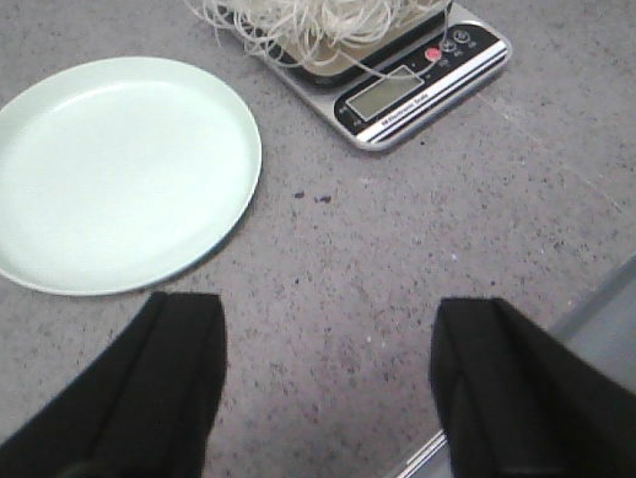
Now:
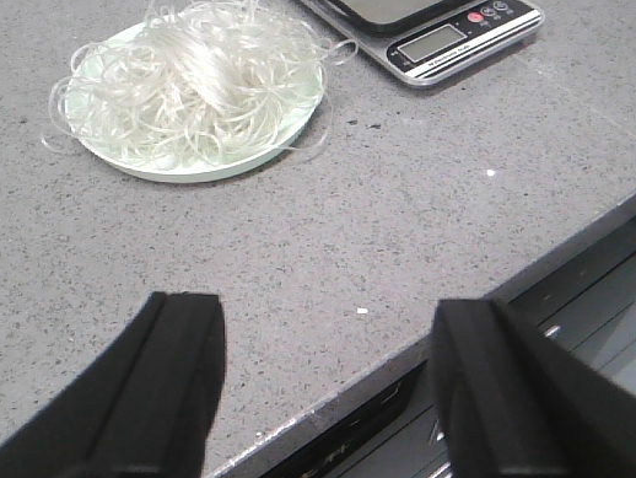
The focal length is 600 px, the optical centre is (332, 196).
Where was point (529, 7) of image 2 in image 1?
[494, 38]
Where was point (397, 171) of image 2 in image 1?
[350, 259]
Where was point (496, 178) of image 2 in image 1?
[460, 263]
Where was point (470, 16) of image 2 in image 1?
[428, 53]
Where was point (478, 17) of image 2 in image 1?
[437, 54]
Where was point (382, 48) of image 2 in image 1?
[329, 103]
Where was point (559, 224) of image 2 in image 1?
hidden
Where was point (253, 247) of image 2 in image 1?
hidden
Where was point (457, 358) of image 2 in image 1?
on the gripper
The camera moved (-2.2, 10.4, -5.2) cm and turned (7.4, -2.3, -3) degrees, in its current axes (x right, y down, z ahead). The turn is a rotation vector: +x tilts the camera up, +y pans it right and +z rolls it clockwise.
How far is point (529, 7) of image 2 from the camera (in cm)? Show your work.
In image 1: (494, 38)
Lens distortion: small
Corrected for the turn = (494, 38) rotated by (-7.4, 2.3, 3) degrees = (522, 126)
Shift in y = 126 − 7 = 119 px
Pixels from centre = 126 − 196 = -70 px
Depth = (focal length × move down − pixels from centre × move ahead) ÷ shift = (600 × 10.4 − (-70) × (-5.2)) ÷ 119 = (6240 − 364) ÷ 119 = 5876 ÷ 119 = 49.4 cm
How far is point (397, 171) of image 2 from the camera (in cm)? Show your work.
In image 1: (350, 259)
Lens distortion: small
Corrected for the turn = (350, 259) rotated by (-7.4, 2.3, 3) degrees = (369, 341)
Shift in y = 341 − 171 = 170 px
Pixels from centre = 341 − 196 = 145 px
Depth = (focal length × move down − pixels from centre × move ahead) ÷ shift = (600 × 10.4 − 145 × (-5.2)) ÷ 170 = (6240 − (-754)) ÷ 170 = 6994 ÷ 170 = 41.1 cm
